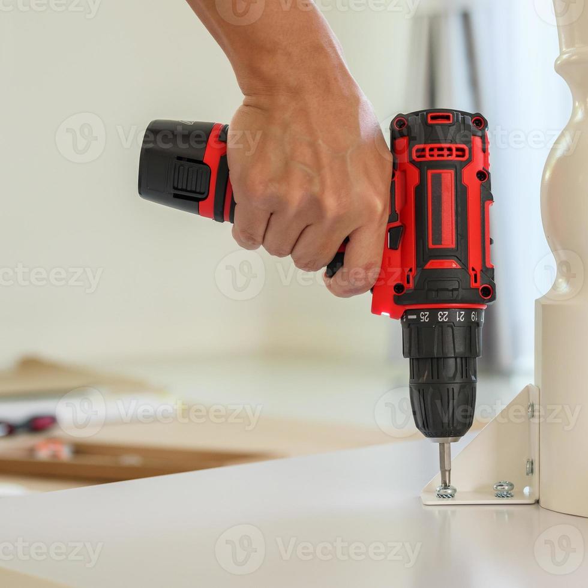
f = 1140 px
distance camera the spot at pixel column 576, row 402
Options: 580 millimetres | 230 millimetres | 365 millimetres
580 millimetres

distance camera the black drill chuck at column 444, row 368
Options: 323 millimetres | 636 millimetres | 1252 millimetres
636 millimetres

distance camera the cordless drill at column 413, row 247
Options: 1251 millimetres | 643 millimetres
643 millimetres

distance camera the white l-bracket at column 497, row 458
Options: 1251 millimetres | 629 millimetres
629 millimetres

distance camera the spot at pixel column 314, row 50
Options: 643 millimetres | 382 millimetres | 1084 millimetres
643 millimetres

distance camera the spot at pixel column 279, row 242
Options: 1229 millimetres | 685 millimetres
685 millimetres

